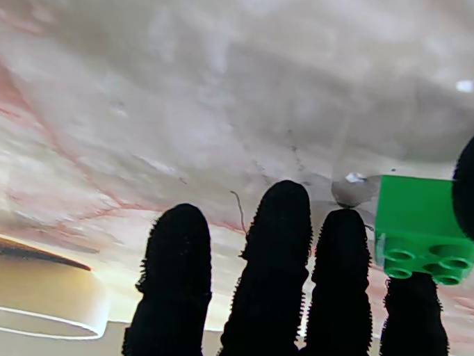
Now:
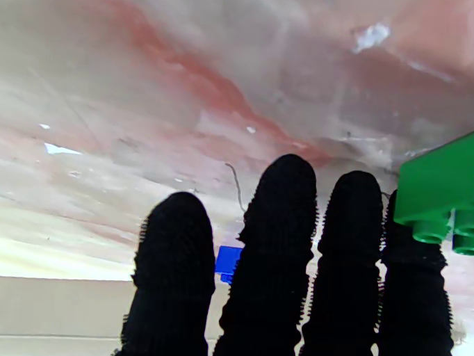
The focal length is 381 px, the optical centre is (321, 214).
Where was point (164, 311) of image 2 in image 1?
on the gripper
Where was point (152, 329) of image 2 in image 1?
on the gripper
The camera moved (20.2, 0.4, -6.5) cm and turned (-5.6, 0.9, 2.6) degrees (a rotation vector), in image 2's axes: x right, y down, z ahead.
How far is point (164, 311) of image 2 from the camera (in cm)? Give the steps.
Match in image 1: it moves with the camera, so can't triangulate
Depth by eye ≈ 9.7 cm
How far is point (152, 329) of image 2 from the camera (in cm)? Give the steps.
Match in image 1: it moves with the camera, so can't triangulate
Depth by eye ≈ 9.6 cm
